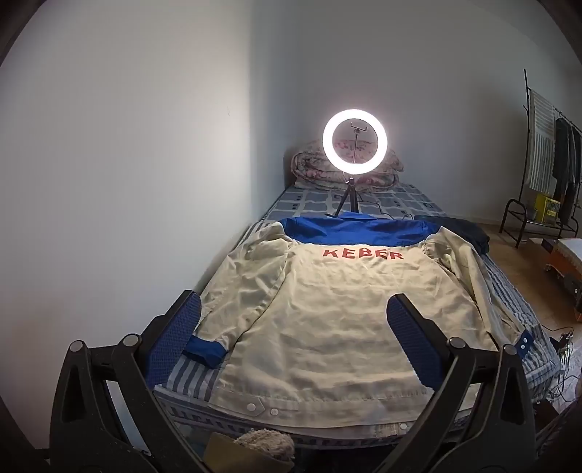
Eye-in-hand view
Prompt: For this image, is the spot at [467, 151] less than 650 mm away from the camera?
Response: No

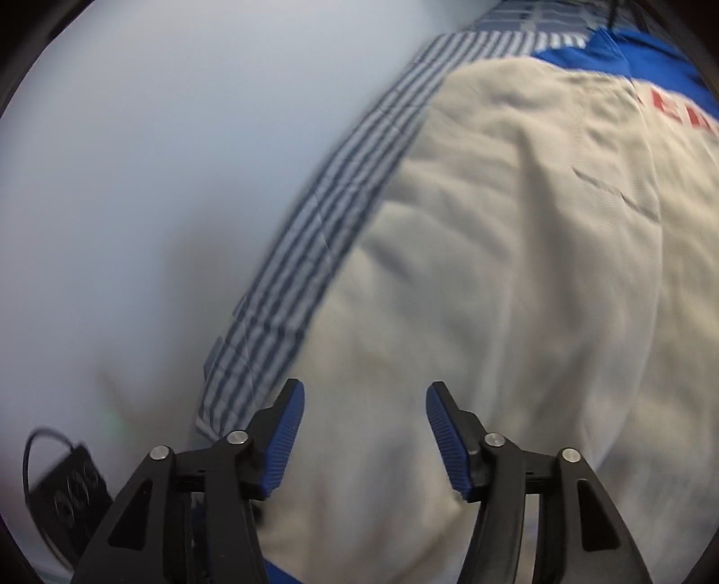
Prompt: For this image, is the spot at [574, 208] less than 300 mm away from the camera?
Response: Yes

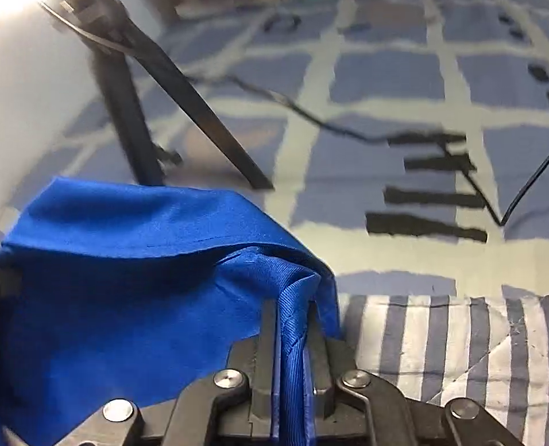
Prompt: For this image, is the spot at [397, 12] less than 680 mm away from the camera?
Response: Yes

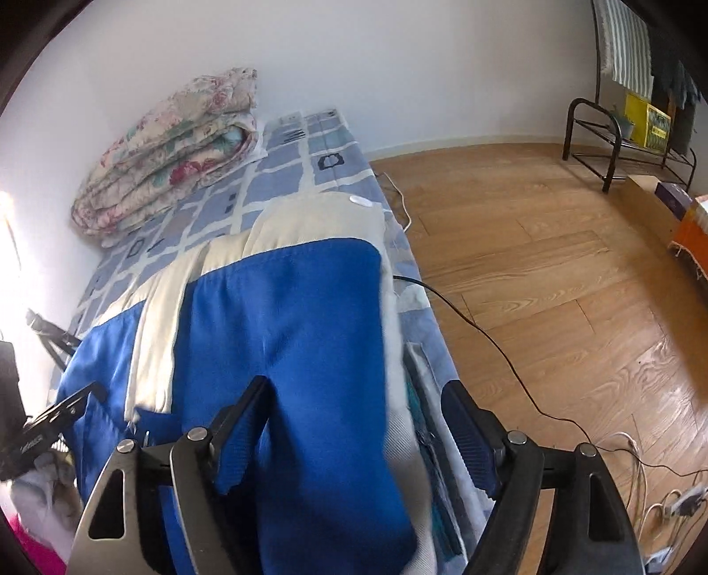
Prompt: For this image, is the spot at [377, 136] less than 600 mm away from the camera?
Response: No

